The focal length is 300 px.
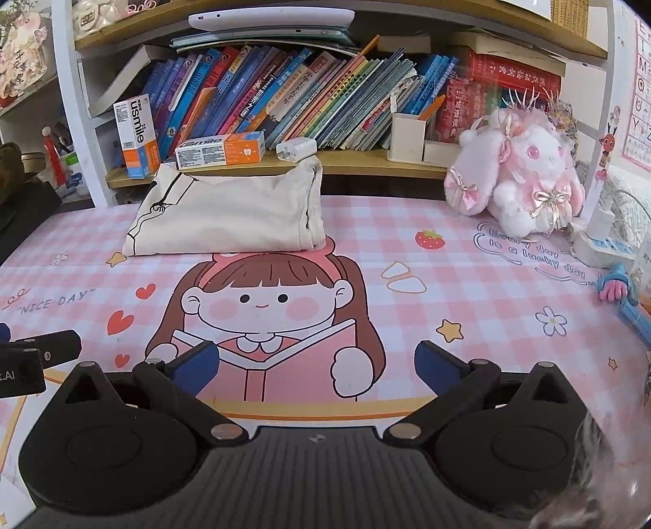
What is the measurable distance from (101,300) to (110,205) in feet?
0.955

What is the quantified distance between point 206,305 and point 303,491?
258 mm

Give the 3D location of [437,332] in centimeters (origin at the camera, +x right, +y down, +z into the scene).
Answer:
(10.6, 5.3, 24.3)

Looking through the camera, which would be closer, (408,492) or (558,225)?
(408,492)

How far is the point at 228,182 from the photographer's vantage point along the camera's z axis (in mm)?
395

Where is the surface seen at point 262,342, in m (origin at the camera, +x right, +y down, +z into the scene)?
(-0.043, 0.059, 0.243)

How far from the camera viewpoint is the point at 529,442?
0.042m

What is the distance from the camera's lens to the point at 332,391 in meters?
0.208

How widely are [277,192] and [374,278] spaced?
156 millimetres

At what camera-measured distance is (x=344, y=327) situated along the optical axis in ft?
0.831

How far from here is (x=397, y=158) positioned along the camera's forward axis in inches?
17.19

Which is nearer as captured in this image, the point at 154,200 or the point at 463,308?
the point at 463,308

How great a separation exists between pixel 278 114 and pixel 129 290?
0.359m

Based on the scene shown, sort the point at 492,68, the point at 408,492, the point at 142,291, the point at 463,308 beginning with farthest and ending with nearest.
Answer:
the point at 492,68 → the point at 142,291 → the point at 463,308 → the point at 408,492

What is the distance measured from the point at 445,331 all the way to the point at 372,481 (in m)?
0.228

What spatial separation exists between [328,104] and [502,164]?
0.916 ft

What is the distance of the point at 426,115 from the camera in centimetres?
38.3

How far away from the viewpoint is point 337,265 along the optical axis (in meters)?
0.317

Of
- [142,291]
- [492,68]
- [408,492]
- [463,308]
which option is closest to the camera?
[408,492]

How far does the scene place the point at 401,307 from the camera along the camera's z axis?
0.268m

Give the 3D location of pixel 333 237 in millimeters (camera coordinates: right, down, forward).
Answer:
(23, -40, 356)

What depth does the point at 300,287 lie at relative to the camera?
293 mm

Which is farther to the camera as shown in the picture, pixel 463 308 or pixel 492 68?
pixel 492 68
